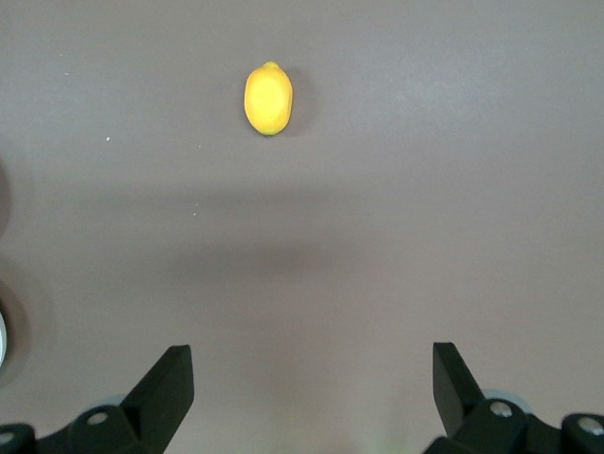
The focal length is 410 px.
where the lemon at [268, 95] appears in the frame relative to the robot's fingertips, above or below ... above
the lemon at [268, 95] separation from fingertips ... 15.3 in
